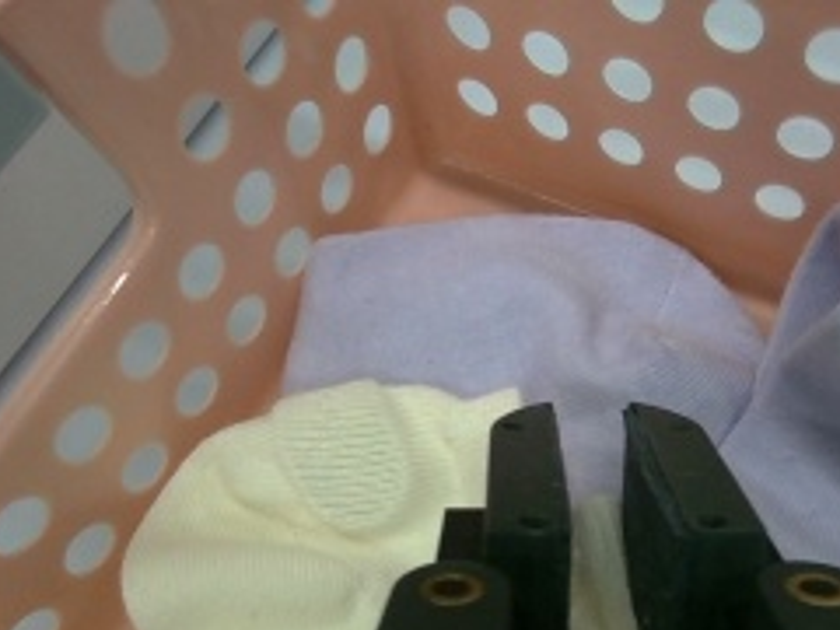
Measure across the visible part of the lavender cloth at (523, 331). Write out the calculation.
Real size: about 7.8 cm
Edges: (317, 257), (739, 409)
Size in pixels = sqrt((739 - 317)^2 + (409 - 257)^2) = 449 px
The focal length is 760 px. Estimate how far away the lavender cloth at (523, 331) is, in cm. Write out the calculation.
Distance from the camera = focal length * real size / size in pixels = 760 * 7.8 / 449 = 13.2 cm
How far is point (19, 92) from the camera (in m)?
0.08
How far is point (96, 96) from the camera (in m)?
0.09
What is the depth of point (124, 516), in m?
0.12
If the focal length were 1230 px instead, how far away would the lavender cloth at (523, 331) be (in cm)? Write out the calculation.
Distance from the camera = focal length * real size / size in pixels = 1230 * 7.8 / 449 = 21.4 cm
